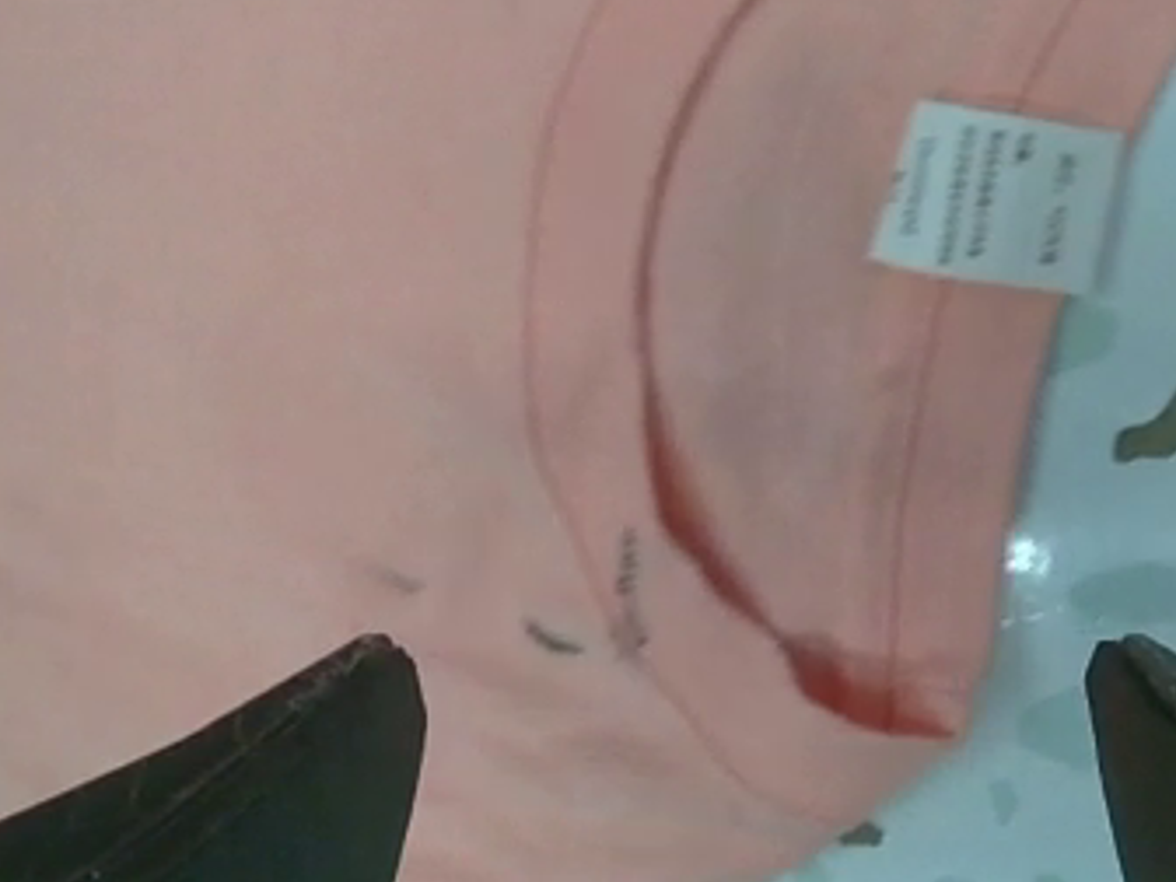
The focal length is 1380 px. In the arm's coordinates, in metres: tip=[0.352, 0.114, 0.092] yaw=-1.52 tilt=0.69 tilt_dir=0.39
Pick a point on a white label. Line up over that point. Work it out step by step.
White label: at (995, 194)
Spot straight below the gripper: (893, 492)
Gap right in the picture ≈ 0.015 m
Gap up in the picture ≈ 0.048 m
Picture right, in the arm's axes = (cos(yaw), sin(yaw)) = (cos(-1.52), sin(-1.52)) = (0.051, -0.999)
Picture up, in the arm's axes = (-sin(yaw), cos(yaw)) = (0.999, 0.051)
Move = gap right * picture right + gap up * picture up = 0.015 * (0.051, -0.999) + 0.048 * (0.999, 0.051) = (0.049, -0.013) m
Goal = tip + move = (0.352, 0.114) + (0.049, -0.013) = (0.401, 0.101) m
Length of the move = sqrt(0.049^2 + (-0.013)^2) = 0.051 m
Lined up to begin with (within 0.02 m)? 0.051 >= 0.02, so no
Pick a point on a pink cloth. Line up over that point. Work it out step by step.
Pink cloth: at (257, 124)
Spot straight below the gripper: (893, 492)
Gap right in the picture ≈ -0.114 m
Gap up in the picture ≈ 0.061 m
Picture right, in the arm's axes = (cos(yaw), sin(yaw)) = (cos(-1.52), sin(-1.52)) = (0.051, -0.999)
Picture up, in the arm's axes = (-sin(yaw), cos(yaw)) = (0.999, 0.051)
Move = gap right * picture right + gap up * picture up = -0.114 * (0.051, -0.999) + 0.061 * (0.999, 0.051) = (0.055, 0.117) m
Goal = tip + move = (0.352, 0.114) + (0.055, 0.117) = (0.407, 0.231) m
Length of the move = sqrt(0.055^2 + 0.117^2) = 0.129 m
Lined up to begin with (within 0.02 m)? 0.129 >= 0.02, so no
